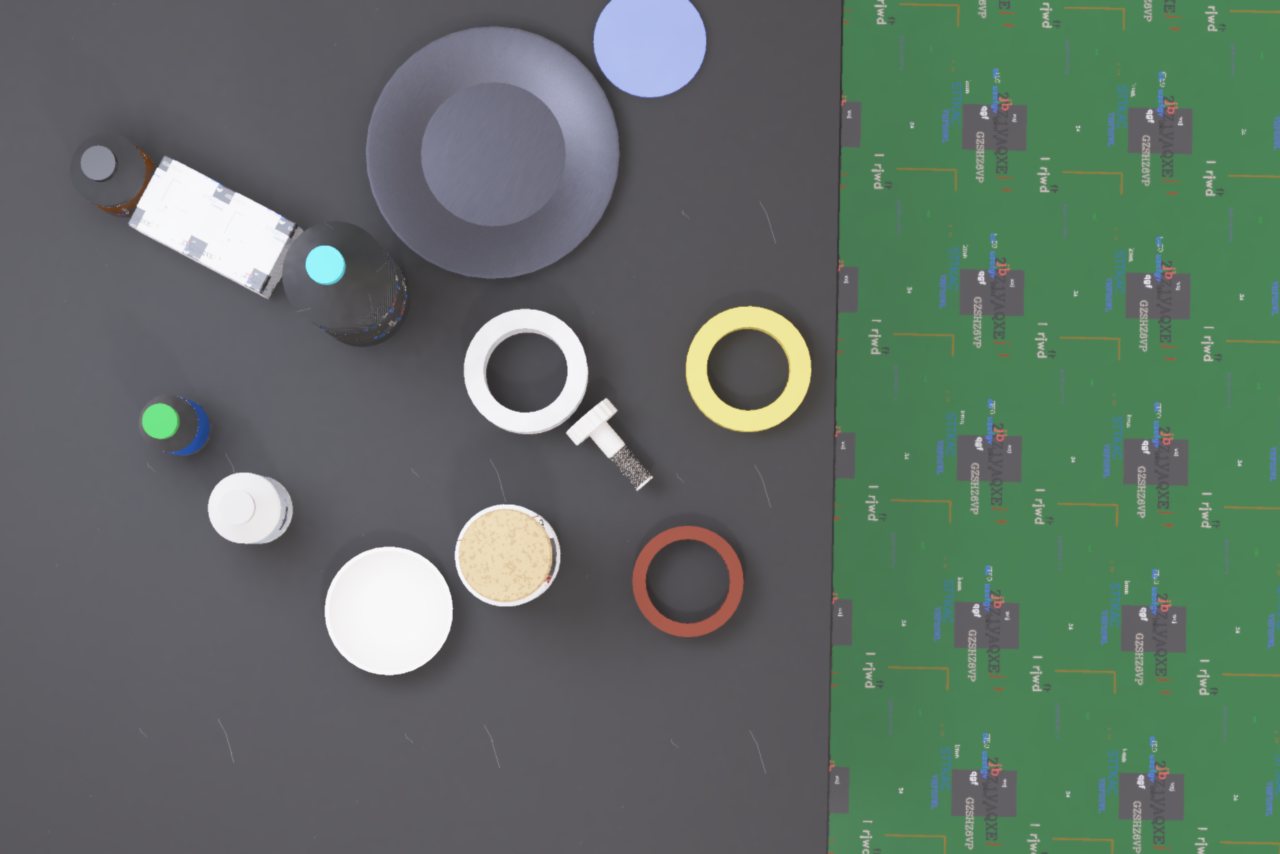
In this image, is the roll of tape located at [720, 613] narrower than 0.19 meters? Yes
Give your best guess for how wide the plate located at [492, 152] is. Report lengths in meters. 0.23
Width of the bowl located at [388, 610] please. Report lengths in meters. 0.11
